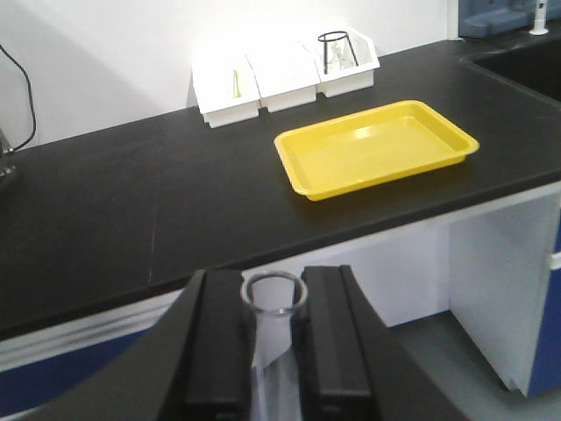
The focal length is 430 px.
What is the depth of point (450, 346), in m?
1.297
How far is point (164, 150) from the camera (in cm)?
106.8
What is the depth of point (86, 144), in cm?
120.5
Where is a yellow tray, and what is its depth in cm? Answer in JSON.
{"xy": [379, 145], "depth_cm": 88.3}
